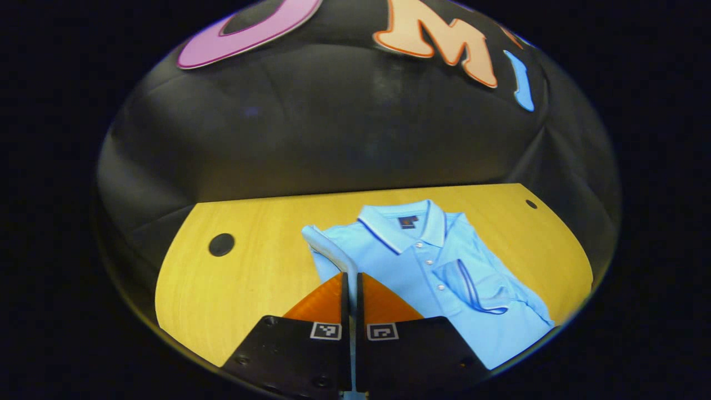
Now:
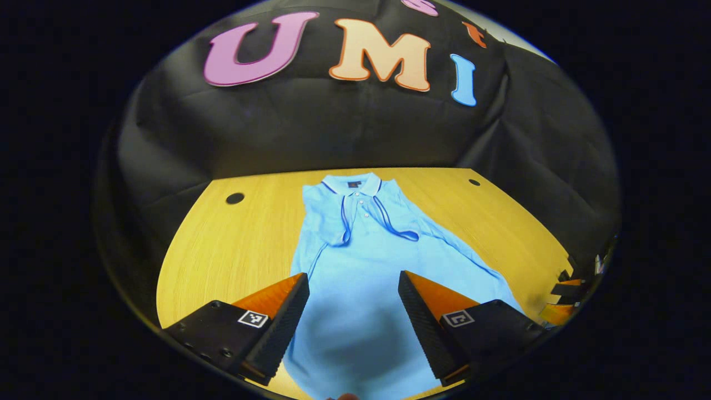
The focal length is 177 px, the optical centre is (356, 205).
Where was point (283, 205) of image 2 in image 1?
[301, 270]
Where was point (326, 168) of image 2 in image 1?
[363, 188]
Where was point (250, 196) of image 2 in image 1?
[245, 245]
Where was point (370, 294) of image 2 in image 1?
out of view
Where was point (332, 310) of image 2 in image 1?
out of view
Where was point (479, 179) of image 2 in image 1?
[534, 199]
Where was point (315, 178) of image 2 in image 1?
[348, 208]
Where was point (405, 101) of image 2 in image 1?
[474, 97]
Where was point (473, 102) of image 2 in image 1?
[532, 107]
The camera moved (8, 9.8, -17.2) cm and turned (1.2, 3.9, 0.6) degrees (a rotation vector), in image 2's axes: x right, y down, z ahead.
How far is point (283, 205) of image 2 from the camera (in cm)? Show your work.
Match in image 1: (301, 270)
Lens distortion: too large to triangulate
Depth ≈ 36.7 cm
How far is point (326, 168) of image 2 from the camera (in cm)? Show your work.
Match in image 1: (363, 188)
Lens distortion: small
With the camera's turn undone = (363, 188) rotated by (-1.2, -3.9, -0.6) degrees = (351, 192)
Disparity in x = 351 - 326 = 25 px
Pixels from centre = 351 - 356 = -5 px
Depth = (focal length · move right - pixels from centre · move ahead) / disparity = (177 · 8 - (-5) · (-17.2)) / 25 = (1416 - 86) / 25 = 1330 / 25 = 53.2 cm
